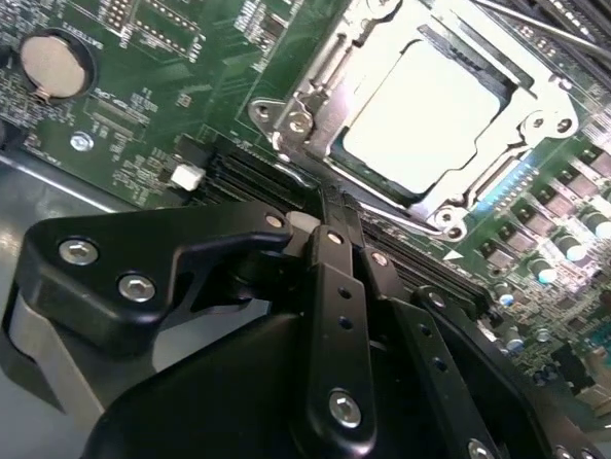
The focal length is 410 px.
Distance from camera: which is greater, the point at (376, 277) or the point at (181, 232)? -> The point at (376, 277), by depth.
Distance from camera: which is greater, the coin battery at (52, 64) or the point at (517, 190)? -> The point at (517, 190), by depth.
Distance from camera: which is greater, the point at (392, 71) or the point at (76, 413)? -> The point at (392, 71), by depth.
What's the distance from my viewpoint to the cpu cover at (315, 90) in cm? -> 13.7 centimetres or so.
